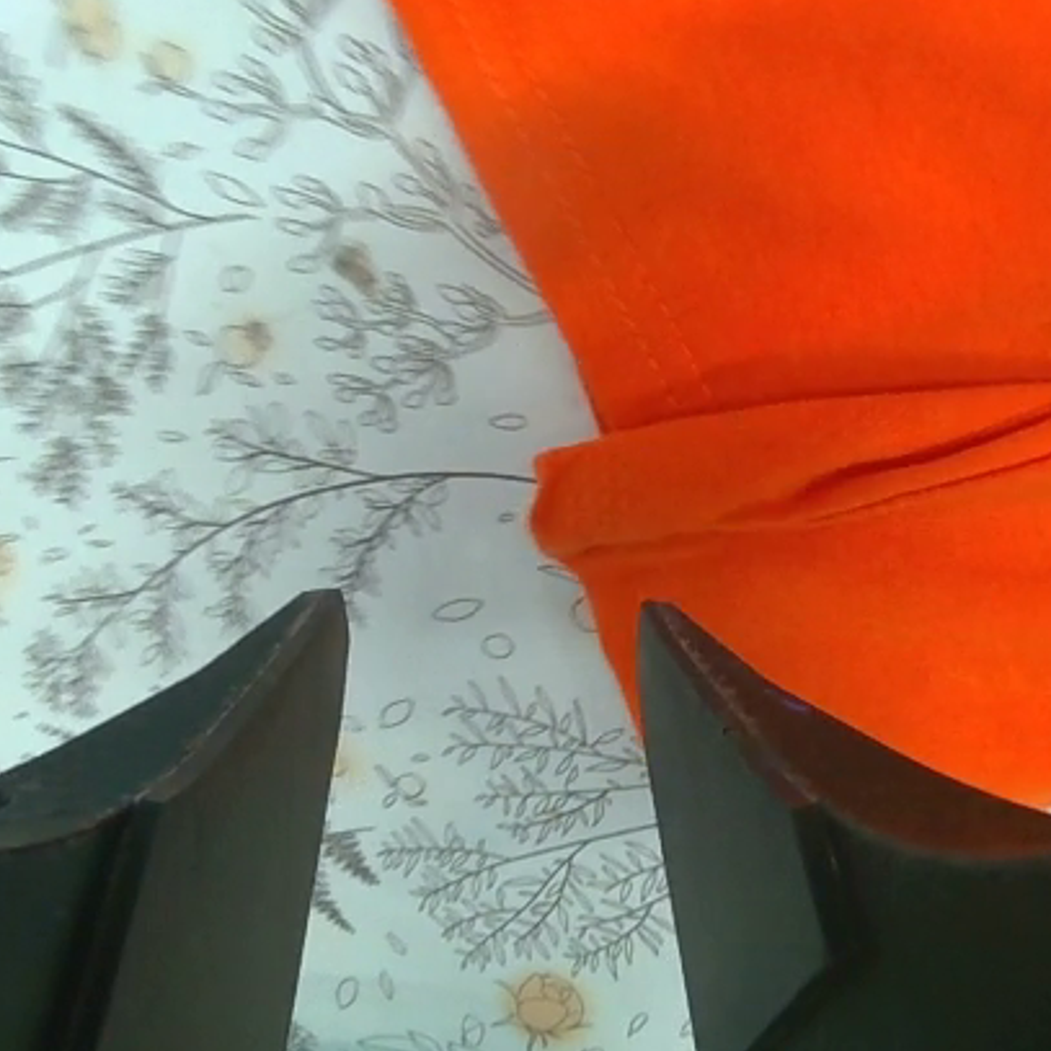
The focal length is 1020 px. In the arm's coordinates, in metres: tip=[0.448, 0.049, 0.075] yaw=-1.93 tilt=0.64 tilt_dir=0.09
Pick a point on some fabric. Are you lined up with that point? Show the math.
Fabric: at (915, 192)
Going straight down, the gripper lands at: (537, 557)
Error right in the image: about 0.054 m
Error up in the image: about 0.060 m
Image right, in the arm's axes = (cos(yaw), sin(yaw)) = (cos(-1.93), sin(-1.93)) = (-0.352, -0.936)
Image up, in the arm's axes = (-sin(yaw), cos(yaw)) = (0.936, -0.352)
Move = error right * image right + error up * image up = 0.054 * (-0.352, -0.936) + 0.060 * (0.936, -0.352) = (0.037, -0.072) m
Goal = tip + move = (0.448, 0.049) + (0.037, -0.072) = (0.485, -0.023) m
Distance to move = sqrt(0.037^2 + (-0.072)^2) = 0.081 m
Lined up (within 0.02 m)? 0.081 >= 0.02, so no
